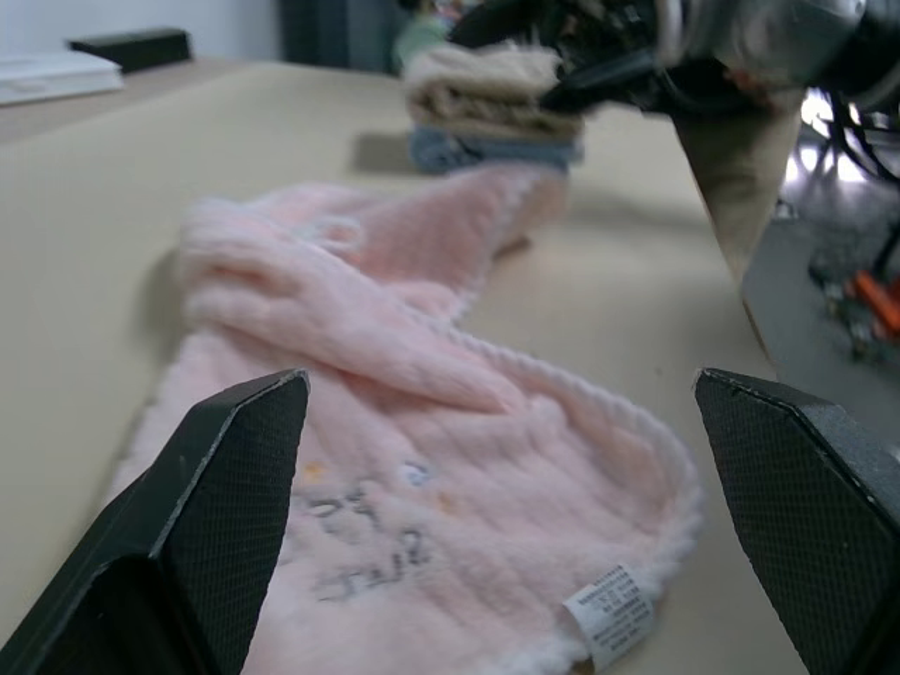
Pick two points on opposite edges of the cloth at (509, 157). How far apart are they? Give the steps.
Actual size ~ 13.3 cm
Opposite edges: (410, 148), (569, 163)
Size in the image = sqrt((569 - 410)**2 + (163 - 148)**2) = 160 px
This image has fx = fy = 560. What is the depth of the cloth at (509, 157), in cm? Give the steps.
Depth = focal length * actual size / size in the image = 560 * 13.3 / 160 = 46.5 cm
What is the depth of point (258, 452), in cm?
8.0
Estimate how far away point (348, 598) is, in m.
0.15
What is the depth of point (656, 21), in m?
0.32
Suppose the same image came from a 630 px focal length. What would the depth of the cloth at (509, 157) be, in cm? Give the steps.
Depth = focal length * actual size / size in the image = 630 * 13.3 / 160 = 52.4 cm
